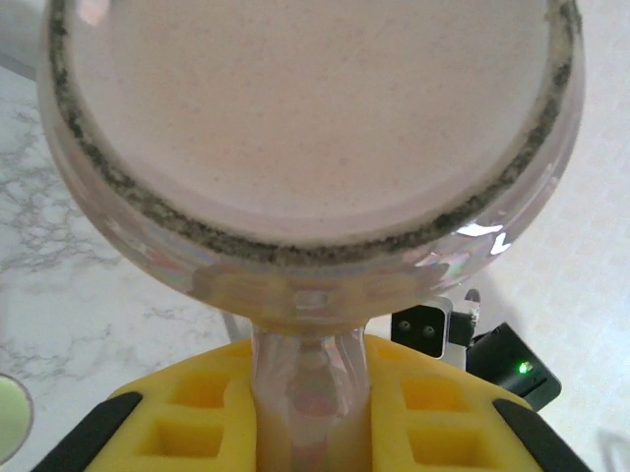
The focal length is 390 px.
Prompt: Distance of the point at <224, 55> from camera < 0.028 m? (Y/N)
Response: N

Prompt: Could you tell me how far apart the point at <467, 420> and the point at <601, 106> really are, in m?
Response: My estimate is 0.769 m.

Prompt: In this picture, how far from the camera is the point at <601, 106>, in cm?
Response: Around 63.0 cm.

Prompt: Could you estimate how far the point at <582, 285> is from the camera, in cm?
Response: I'd say 64.0 cm.

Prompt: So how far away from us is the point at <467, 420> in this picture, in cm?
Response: Looks like 5.7 cm.

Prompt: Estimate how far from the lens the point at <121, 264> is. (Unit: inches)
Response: It's 20.9 in away.

